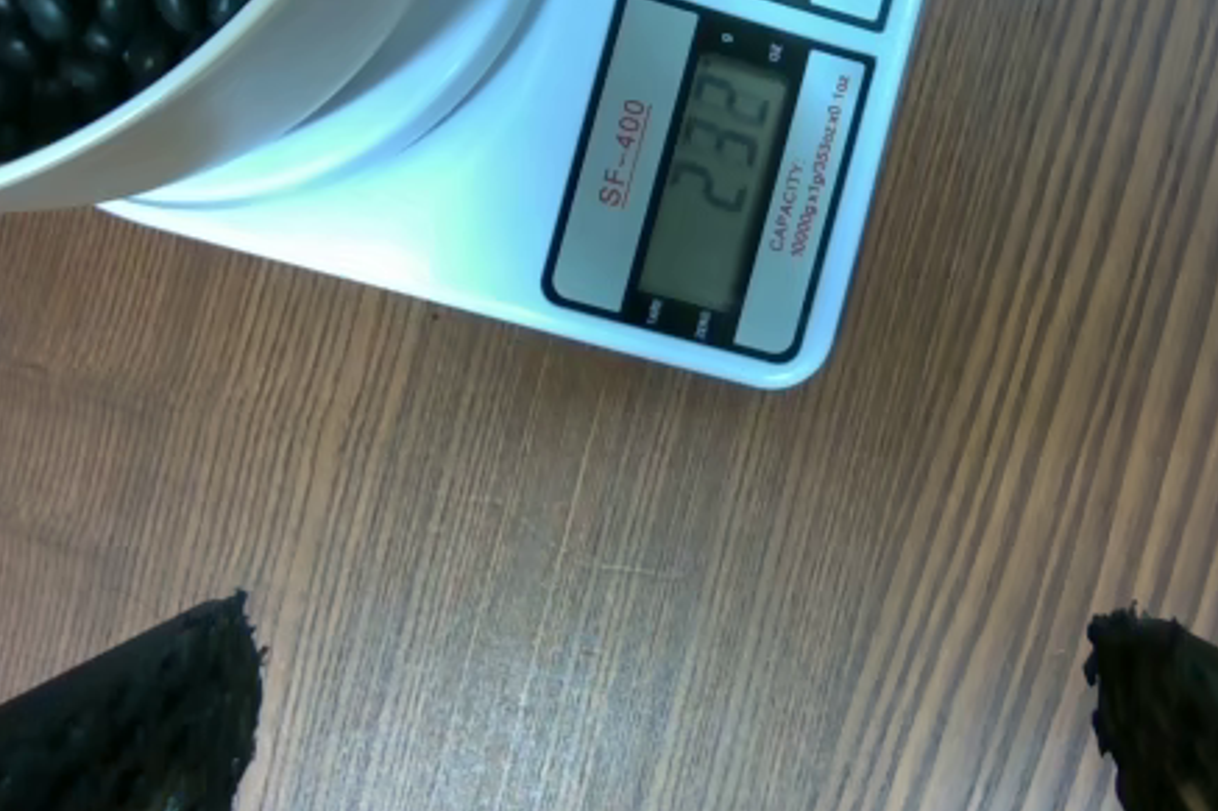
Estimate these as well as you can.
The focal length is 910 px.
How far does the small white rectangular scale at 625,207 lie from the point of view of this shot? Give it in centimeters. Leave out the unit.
18.7

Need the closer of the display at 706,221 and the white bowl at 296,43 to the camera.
white bowl

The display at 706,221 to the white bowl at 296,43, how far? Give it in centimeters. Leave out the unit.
9.1

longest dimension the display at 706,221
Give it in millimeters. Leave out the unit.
51

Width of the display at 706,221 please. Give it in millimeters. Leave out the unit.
20

